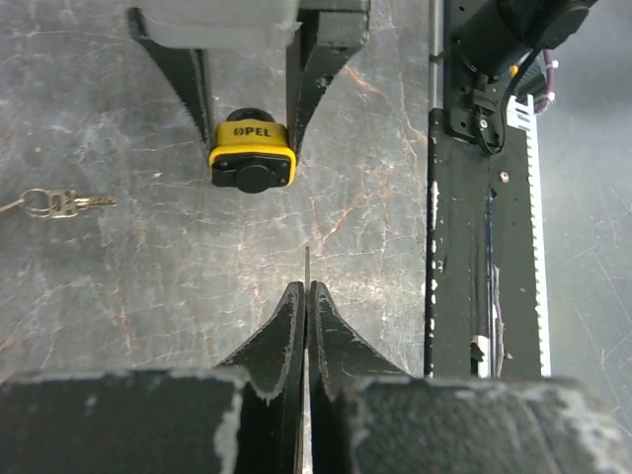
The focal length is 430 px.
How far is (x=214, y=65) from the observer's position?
33.8 centimetres

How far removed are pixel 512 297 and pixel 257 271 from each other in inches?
9.20

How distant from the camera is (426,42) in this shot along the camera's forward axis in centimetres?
42.9

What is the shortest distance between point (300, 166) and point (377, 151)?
7.5 cm

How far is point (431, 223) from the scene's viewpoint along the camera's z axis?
378 millimetres

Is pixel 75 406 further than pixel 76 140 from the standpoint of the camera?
No

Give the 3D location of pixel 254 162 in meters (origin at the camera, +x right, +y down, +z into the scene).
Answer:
(-0.035, -0.042, 0.244)

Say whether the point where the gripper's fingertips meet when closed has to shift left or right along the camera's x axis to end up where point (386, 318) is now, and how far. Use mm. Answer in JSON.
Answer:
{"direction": "right", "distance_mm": 59}

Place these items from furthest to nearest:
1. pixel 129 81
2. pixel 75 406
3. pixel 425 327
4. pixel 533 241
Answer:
1. pixel 533 241
2. pixel 425 327
3. pixel 129 81
4. pixel 75 406

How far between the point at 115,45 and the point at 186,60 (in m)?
0.171

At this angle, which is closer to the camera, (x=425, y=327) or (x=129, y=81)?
(x=129, y=81)

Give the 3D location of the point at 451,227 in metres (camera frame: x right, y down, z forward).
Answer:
(0.122, -0.008, 0.383)

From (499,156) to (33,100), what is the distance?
15.60 inches

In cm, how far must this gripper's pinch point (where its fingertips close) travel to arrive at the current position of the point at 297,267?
17.3

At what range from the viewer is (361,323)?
0.329 metres

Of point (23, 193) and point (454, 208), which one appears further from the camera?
point (454, 208)

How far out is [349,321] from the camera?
32.5 centimetres

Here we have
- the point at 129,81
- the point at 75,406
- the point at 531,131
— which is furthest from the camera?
the point at 531,131

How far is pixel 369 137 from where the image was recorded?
375 millimetres

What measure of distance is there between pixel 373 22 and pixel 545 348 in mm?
343

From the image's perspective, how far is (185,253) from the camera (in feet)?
0.966

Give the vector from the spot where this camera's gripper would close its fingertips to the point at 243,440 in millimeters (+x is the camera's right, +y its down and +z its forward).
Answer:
(-3, -2, -113)

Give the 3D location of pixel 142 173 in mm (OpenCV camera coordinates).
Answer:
(-121, -44, 297)

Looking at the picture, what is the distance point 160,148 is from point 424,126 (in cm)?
23.6

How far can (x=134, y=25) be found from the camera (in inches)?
6.32

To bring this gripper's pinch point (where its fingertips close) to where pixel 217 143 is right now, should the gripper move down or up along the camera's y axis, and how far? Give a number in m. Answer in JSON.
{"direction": "up", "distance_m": 0.073}

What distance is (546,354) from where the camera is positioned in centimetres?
38.3
